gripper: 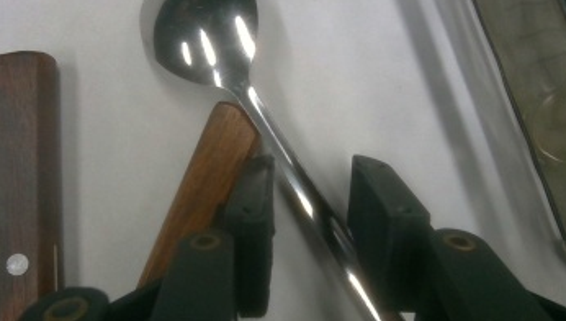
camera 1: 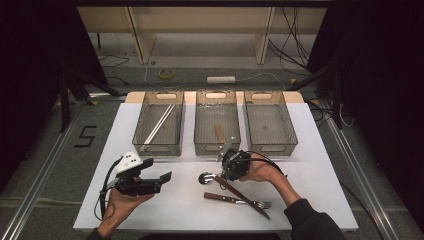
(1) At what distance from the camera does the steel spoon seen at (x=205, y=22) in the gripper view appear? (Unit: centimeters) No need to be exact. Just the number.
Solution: 11
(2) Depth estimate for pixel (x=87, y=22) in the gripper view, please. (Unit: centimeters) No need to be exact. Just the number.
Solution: 12
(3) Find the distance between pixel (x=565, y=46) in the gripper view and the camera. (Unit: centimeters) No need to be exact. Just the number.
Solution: 9
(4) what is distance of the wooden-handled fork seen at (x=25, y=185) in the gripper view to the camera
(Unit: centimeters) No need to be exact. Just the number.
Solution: 10
